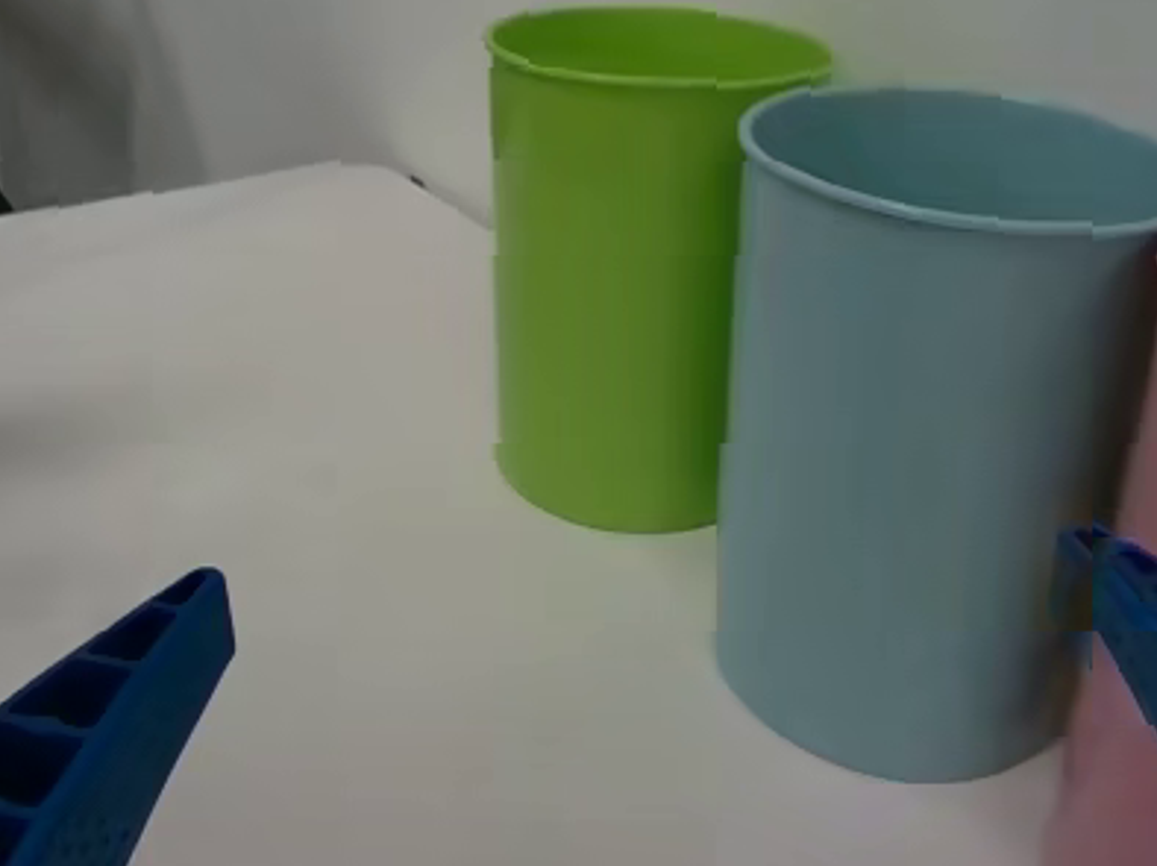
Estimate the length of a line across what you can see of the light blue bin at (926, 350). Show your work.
True size ≈ 26.8 cm
Opposite edges: (815, 749), (989, 94)
Apparent size = √((989 − 815)² + (749 − 94)²) = 678 px
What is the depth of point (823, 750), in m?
0.428
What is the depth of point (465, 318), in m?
0.752
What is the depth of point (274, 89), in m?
1.194
